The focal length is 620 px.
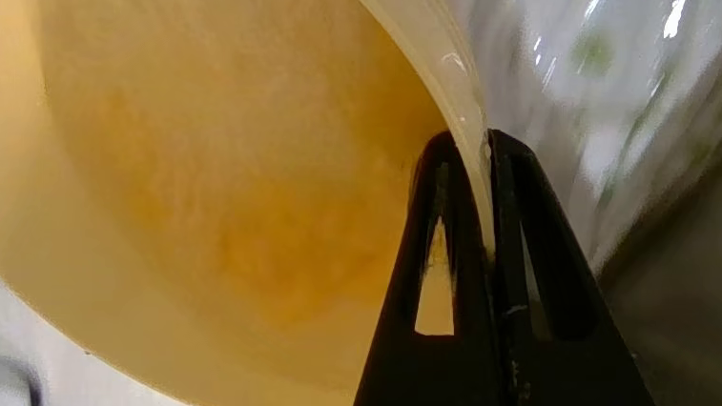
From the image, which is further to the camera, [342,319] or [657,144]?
[657,144]

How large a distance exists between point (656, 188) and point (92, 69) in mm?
346

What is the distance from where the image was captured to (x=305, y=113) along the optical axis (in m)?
0.182

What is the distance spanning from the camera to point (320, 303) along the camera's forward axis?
7.73 inches

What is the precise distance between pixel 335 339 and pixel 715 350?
37.9 cm

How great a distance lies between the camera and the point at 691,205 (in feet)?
1.299

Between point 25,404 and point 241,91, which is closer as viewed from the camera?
point 241,91

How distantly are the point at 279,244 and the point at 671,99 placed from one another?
279 mm

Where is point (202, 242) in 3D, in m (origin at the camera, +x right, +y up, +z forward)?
(-0.051, -0.013, 0.208)

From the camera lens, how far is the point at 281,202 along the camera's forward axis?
0.652ft

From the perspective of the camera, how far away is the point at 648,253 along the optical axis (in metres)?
0.430

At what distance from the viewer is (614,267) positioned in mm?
443

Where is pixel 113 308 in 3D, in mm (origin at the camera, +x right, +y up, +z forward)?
(-76, -33, 200)

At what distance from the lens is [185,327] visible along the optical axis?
204 mm

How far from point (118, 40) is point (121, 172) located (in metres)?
0.043

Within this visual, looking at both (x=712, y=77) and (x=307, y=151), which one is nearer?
(x=307, y=151)

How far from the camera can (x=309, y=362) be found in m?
0.193
